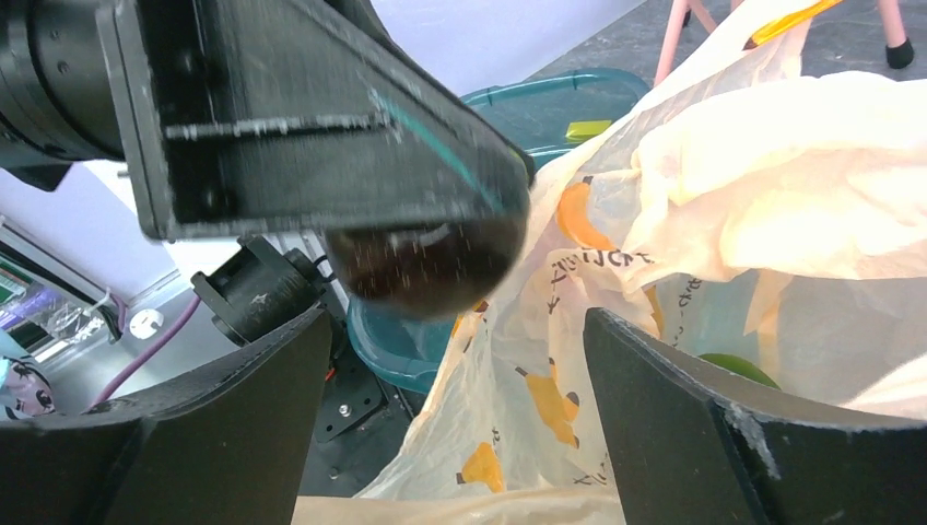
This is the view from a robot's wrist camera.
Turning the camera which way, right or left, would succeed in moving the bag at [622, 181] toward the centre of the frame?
Right.
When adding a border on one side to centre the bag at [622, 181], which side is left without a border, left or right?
Left.
